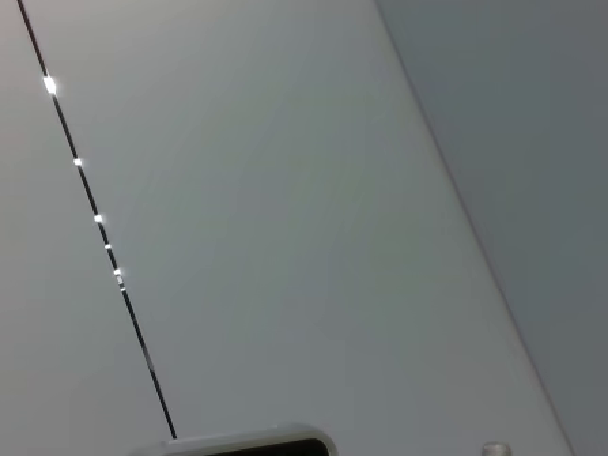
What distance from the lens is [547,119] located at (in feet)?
2.406

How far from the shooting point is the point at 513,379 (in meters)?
0.880

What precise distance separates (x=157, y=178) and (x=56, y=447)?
0.914 feet

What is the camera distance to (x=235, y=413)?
2.669 feet

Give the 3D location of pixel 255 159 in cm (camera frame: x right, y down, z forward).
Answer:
(-5.2, -7.3, 87.9)

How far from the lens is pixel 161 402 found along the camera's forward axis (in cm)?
79.9

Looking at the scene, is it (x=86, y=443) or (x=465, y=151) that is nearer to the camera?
(x=86, y=443)

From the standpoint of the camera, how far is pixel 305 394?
2.730ft

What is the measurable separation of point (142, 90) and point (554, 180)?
0.426m

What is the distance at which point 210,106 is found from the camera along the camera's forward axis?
2.896 ft

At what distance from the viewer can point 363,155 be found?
908mm

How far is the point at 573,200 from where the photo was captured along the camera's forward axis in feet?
2.412

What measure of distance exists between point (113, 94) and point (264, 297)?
0.865 feet

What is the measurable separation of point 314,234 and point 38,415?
32.5 centimetres

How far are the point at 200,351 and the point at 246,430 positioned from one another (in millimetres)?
90

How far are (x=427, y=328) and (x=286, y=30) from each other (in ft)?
1.198

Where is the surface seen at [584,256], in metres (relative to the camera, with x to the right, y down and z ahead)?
(0.251, 0.026, 0.745)

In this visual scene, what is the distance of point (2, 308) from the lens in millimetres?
779

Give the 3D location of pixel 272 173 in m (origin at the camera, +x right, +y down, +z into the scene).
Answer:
(-0.033, -0.058, 0.880)

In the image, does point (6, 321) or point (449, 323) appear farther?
point (449, 323)
